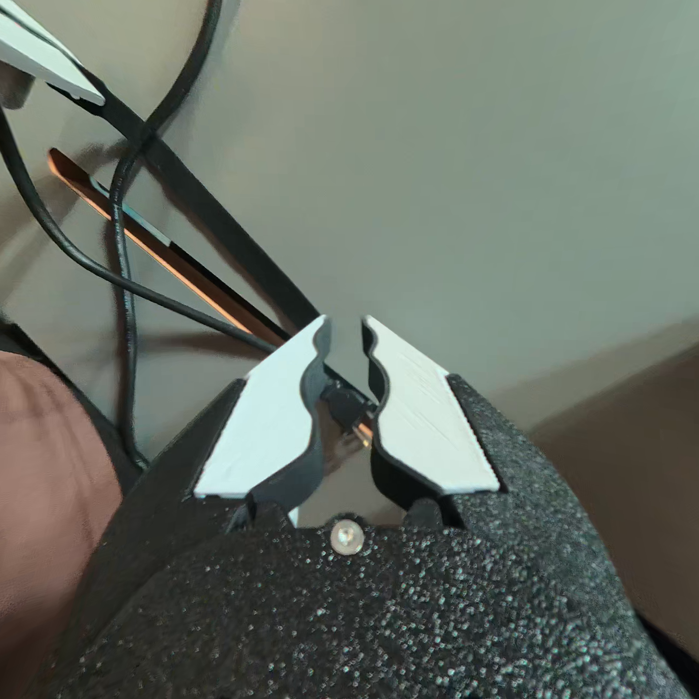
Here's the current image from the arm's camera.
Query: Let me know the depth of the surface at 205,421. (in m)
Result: 0.079
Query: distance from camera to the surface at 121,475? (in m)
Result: 0.241
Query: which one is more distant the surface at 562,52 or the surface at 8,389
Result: surface at 8,389
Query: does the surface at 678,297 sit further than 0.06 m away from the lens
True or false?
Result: True.
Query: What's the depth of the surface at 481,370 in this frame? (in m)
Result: 0.153
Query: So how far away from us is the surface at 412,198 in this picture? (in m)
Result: 0.154
